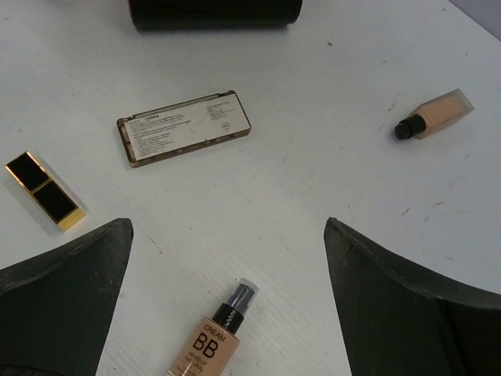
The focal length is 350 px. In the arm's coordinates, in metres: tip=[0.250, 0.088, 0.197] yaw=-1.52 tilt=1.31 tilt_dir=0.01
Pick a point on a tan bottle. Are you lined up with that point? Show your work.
Tan bottle: at (203, 359)
Spot straight below the gripper: (201, 289)
Error right in the image ~ 0.002 m
Error up in the image ~ -0.055 m
Image right, in the arm's axes = (cos(yaw), sin(yaw)) = (cos(-1.52), sin(-1.52)) = (0.051, -0.999)
Image up, in the arm's axes = (-sin(yaw), cos(yaw)) = (0.999, 0.051)
Move = error right * image right + error up * image up = 0.002 * (0.051, -0.999) + (-0.055) * (0.999, 0.051) = (-0.055, -0.005) m
Target = tip + move = (0.250, 0.088) + (-0.055, -0.005) = (0.195, 0.083) m
Length of the move = sqrt((-0.055)**2 + (-0.005)**2) = 0.055 m
Lined up (within 0.02 m)? 0.055 >= 0.02, so no
